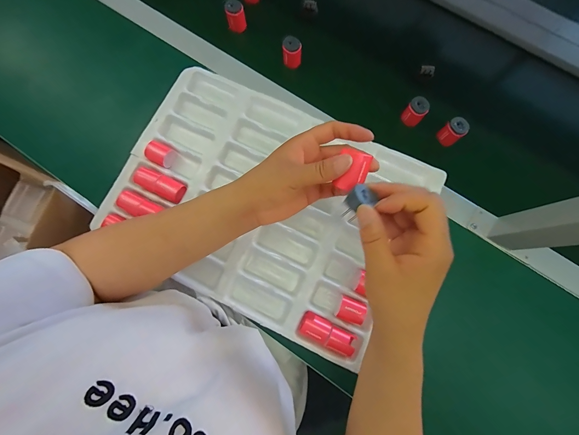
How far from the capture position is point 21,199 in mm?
653

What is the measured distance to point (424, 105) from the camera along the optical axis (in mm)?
426

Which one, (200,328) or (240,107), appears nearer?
(200,328)

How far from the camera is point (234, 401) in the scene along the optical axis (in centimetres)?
23.3

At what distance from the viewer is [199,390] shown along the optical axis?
0.703 feet

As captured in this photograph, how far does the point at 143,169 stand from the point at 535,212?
548mm

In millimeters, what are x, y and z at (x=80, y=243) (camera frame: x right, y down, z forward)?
(-237, 30, 312)

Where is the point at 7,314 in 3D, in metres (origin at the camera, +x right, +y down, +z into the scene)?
(-0.217, 0.074, 0.211)

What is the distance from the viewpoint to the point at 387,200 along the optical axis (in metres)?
0.226

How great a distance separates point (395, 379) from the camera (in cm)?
27.4

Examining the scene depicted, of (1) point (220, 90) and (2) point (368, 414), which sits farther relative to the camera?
(1) point (220, 90)

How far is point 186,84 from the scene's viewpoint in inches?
17.79

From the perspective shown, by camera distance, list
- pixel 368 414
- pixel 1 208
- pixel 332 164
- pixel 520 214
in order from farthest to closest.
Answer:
pixel 1 208 > pixel 520 214 > pixel 368 414 > pixel 332 164

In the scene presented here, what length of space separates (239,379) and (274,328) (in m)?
0.133

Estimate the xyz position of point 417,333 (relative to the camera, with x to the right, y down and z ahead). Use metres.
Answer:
(0.115, 0.104, 0.247)

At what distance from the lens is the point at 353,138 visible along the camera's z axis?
0.293 m

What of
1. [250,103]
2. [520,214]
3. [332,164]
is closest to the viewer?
[332,164]

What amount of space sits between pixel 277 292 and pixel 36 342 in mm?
258

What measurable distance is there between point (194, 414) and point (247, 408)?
58 mm

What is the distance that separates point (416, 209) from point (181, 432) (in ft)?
0.767

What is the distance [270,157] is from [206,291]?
225mm

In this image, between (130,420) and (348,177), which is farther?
(348,177)

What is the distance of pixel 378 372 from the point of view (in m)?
0.287
